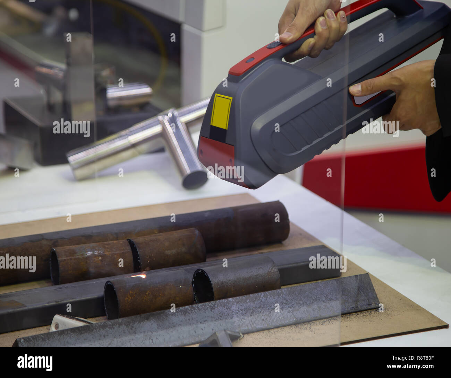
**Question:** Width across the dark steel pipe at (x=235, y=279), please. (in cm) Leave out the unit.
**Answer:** 5.3

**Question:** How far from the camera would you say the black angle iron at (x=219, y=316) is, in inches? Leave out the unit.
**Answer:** 44.1

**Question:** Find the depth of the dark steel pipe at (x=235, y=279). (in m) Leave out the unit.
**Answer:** 1.184

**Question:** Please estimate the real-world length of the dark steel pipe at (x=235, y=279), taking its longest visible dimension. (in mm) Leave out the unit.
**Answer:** 125

